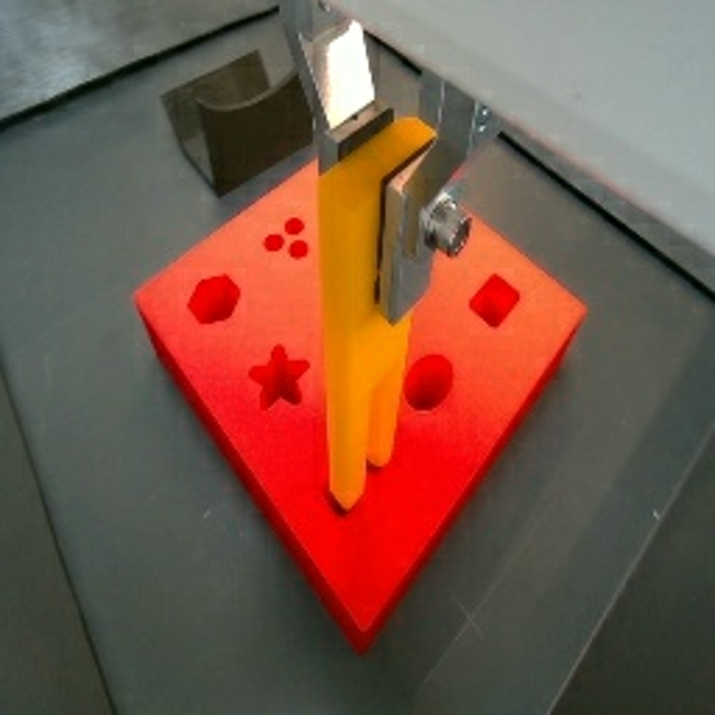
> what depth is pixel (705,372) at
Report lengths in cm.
Approximately 34.3 centimeters.
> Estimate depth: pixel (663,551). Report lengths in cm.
Roughly 26.4 centimeters from the viewpoint.
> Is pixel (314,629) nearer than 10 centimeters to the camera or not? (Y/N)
N
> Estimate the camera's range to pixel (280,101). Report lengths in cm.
About 42.5 centimeters from the camera.
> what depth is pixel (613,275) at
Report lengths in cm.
It's about 39.1 centimeters away.
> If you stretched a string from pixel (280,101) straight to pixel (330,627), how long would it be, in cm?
~35.5 centimeters
